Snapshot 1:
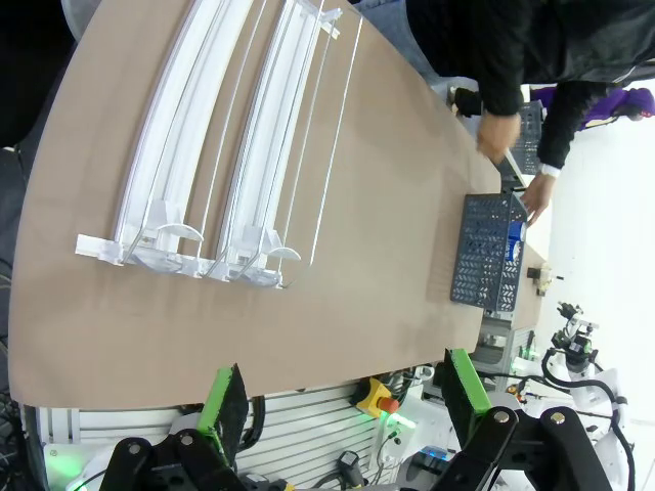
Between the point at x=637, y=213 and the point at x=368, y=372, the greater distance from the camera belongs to the point at x=637, y=213.
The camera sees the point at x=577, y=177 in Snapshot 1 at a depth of 132 inches.
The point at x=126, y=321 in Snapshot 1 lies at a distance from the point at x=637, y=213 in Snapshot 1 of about 167 inches.
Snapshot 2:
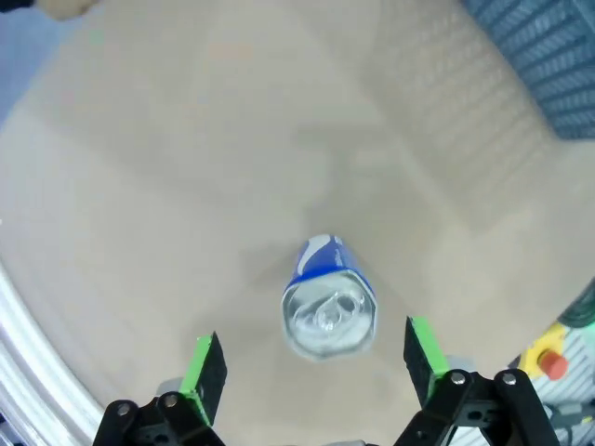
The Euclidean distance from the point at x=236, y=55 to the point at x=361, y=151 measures 6 inches.
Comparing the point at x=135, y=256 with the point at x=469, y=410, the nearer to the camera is the point at x=469, y=410.
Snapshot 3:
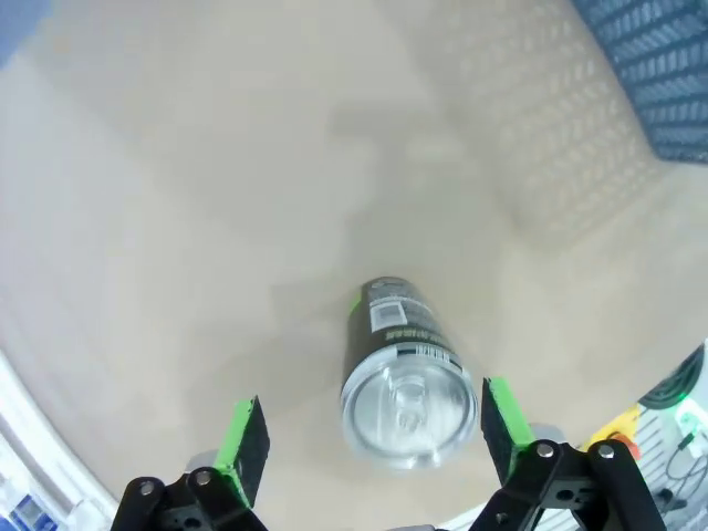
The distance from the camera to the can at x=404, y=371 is 6 inches.
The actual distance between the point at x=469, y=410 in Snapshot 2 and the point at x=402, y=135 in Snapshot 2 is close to 9 inches.
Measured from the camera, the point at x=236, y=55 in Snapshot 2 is 11 inches away.
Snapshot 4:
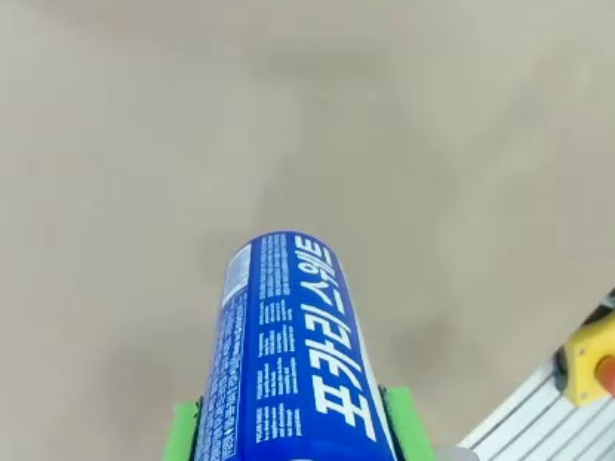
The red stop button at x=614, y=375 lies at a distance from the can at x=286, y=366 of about 17 inches.
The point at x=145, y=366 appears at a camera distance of 14 inches.
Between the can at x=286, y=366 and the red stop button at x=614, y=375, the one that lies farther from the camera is the red stop button.
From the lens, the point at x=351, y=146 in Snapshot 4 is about 14 inches away.
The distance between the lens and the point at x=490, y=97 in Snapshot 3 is 10 inches.
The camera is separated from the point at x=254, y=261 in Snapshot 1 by 16 inches.
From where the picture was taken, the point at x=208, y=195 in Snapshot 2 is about 11 inches away.
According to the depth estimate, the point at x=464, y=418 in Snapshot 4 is 15 inches from the camera.
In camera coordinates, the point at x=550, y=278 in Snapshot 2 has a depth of 11 inches.
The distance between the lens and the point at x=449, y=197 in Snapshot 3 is 10 inches.
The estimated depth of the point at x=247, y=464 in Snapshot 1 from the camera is 25 inches.
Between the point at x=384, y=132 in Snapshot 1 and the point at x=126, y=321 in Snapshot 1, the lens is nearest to the point at x=126, y=321 in Snapshot 1.
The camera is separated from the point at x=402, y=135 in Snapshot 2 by 11 inches.
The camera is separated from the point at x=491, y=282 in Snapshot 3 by 11 inches.
